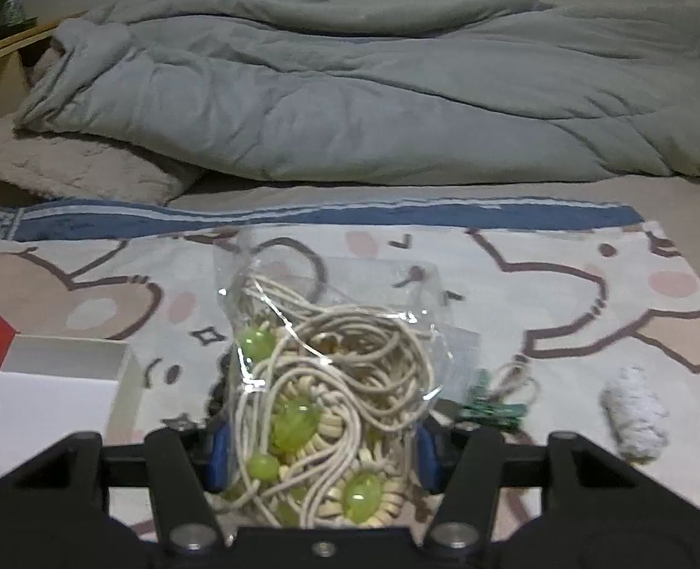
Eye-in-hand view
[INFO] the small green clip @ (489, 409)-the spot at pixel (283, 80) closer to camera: small green clip @ (489, 409)
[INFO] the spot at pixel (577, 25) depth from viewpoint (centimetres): 77.3
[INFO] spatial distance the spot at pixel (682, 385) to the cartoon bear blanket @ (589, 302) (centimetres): 13.6
